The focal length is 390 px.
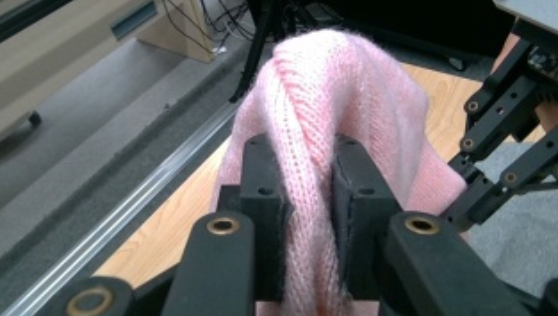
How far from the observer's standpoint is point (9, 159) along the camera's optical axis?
1566 mm

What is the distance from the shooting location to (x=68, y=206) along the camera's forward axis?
1.36m

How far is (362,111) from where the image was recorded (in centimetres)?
11.2

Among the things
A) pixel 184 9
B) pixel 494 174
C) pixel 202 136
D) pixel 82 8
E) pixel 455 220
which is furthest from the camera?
pixel 184 9

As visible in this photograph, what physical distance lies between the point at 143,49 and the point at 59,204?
0.96 metres

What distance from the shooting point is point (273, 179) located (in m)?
0.08

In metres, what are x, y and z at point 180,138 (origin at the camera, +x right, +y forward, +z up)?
(-0.385, 1.496, 0.077)

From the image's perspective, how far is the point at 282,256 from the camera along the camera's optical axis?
8.3 centimetres

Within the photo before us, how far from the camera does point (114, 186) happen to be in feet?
4.53

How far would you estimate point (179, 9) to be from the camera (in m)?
1.61

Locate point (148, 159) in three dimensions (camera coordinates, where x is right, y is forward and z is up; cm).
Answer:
(-49.4, 144.4, -0.6)

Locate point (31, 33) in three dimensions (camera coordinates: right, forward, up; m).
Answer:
(-0.779, 1.157, 0.392)

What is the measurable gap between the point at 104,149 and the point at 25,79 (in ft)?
1.33

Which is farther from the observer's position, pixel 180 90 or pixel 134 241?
pixel 180 90

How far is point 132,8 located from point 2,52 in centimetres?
48.0

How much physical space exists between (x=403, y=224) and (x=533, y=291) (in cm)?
42.9

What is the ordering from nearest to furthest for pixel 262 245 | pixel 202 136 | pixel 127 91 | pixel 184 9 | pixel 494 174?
pixel 262 245 → pixel 494 174 → pixel 202 136 → pixel 184 9 → pixel 127 91

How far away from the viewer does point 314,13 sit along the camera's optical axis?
177.7 centimetres

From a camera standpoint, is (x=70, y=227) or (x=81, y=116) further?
(x=81, y=116)

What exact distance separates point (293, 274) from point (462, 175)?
16.7 centimetres

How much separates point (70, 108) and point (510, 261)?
181.3 centimetres

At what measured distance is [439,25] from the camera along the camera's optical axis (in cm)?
142.3

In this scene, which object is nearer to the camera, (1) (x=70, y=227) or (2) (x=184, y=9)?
(1) (x=70, y=227)
